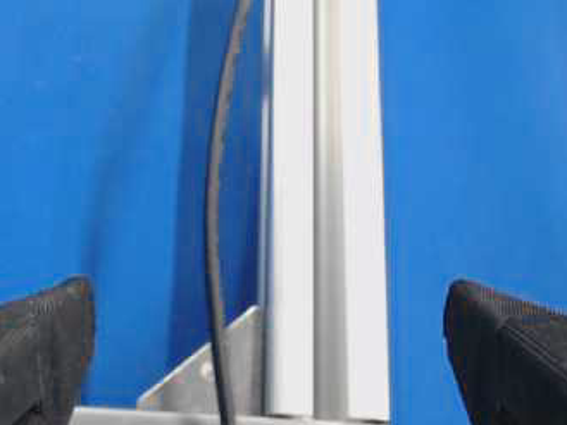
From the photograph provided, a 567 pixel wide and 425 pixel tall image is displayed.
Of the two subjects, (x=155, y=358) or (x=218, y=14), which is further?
(x=218, y=14)

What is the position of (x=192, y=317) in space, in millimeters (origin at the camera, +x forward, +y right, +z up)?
(297, -25, -29)

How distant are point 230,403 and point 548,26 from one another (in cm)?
18.9

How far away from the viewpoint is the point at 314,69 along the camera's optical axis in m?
0.317

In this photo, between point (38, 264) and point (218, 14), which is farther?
point (218, 14)

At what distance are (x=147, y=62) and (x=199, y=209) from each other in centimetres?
5.2

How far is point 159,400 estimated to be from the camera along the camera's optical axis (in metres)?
0.261

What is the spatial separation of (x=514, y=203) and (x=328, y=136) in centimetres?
6.8

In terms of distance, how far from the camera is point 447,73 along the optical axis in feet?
1.163

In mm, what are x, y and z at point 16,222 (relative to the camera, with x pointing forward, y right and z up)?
(301, -74, -3)

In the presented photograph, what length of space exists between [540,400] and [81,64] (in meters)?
0.242

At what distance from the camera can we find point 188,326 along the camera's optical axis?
29.5cm

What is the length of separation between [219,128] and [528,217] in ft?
0.347

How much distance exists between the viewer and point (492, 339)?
131 millimetres

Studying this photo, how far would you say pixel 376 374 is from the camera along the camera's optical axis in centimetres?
27.1

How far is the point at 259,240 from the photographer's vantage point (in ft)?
0.964

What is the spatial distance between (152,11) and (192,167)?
57 millimetres

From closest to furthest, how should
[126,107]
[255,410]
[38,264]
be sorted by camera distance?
[255,410] < [38,264] < [126,107]

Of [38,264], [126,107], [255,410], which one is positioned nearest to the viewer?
[255,410]

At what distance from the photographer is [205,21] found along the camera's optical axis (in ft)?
1.133

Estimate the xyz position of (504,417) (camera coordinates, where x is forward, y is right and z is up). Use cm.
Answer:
(13.3, 2.7, -2.5)

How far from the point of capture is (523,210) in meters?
0.335

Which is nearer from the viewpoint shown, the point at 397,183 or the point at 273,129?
the point at 273,129
